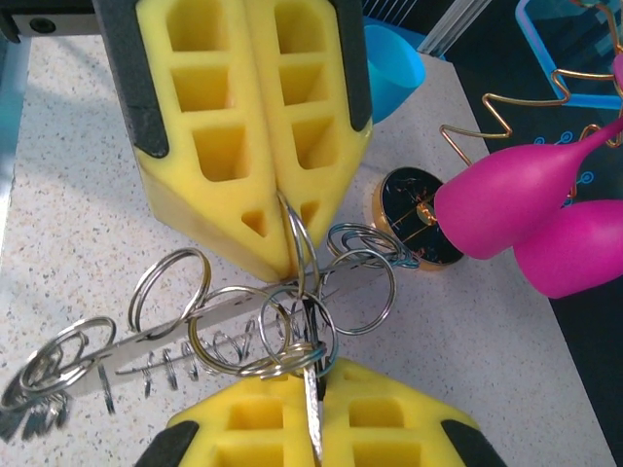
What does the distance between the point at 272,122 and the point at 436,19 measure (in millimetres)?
866

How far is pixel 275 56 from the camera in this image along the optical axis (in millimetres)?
76

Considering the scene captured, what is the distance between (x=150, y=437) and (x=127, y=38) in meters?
0.329

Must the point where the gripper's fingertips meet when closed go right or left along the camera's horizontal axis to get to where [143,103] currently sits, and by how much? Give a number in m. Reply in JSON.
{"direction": "left", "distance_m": 0.031}

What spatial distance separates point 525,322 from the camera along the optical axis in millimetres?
559

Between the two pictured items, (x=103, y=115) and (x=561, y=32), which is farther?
(x=561, y=32)

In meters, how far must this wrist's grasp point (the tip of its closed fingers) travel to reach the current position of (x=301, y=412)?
0.027

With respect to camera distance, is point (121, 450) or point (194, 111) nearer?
point (194, 111)

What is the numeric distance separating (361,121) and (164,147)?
42 mm

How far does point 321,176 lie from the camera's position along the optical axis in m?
0.083

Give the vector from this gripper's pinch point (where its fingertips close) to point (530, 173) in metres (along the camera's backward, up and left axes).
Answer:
(-0.197, 0.084, -0.165)

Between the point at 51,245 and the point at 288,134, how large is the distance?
0.344 meters

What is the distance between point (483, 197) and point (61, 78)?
0.442m

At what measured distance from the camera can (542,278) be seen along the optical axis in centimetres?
35.9

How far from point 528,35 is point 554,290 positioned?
51.3cm

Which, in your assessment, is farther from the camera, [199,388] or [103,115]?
[103,115]

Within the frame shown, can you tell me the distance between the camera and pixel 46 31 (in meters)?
0.101

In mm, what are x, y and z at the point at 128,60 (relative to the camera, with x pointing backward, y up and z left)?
(-66, 31, 32)

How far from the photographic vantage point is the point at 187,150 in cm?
7.1

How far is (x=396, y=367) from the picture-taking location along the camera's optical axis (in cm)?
43.5

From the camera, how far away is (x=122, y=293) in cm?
34.4

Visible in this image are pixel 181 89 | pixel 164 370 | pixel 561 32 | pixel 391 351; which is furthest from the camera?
pixel 561 32

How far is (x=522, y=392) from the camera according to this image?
501 millimetres

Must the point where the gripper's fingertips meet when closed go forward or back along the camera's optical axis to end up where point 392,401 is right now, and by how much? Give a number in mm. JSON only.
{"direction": "back", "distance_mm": 23}

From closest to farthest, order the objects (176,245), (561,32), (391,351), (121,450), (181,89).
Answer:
(181,89) < (121,450) < (176,245) < (391,351) < (561,32)

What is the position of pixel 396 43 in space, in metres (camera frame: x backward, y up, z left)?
(-0.414, 0.212, -0.091)

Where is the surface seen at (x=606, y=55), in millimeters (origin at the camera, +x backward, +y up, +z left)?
(-546, 263, -425)
